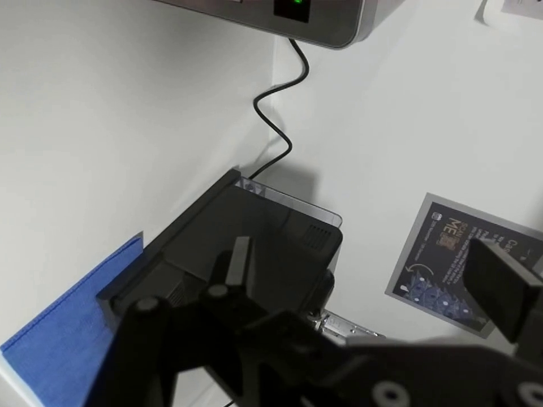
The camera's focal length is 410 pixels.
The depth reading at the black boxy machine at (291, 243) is 672 mm.
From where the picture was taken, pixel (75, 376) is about 562 mm away.
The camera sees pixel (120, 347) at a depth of 93 mm.
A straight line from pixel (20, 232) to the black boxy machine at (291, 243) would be 384 mm long.
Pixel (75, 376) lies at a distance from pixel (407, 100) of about 642 mm.
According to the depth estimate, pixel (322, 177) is 872 mm from the camera.
